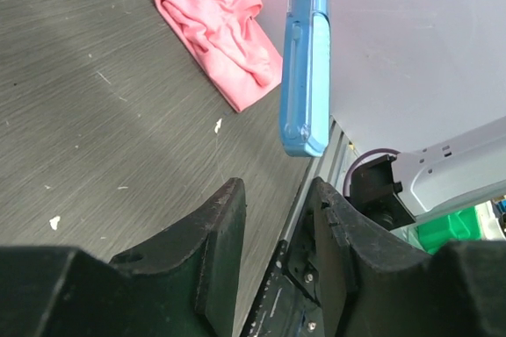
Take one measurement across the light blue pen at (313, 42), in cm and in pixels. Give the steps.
Actual size ~ 1.6 cm
Edge pixels: (285, 42), (330, 43)
Size in the image = sqrt((330 - 285)**2 + (43 - 42)**2) = 45 px
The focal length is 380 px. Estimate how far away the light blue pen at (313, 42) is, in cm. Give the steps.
Distance = focal length * actual size / size in the image = 380 * 1.6 / 45 = 13.5 cm
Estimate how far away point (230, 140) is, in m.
0.48
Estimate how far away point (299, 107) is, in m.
0.12
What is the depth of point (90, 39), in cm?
37.4
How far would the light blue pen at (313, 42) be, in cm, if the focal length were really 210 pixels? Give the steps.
Distance = focal length * actual size / size in the image = 210 * 1.6 / 45 = 7.5 cm
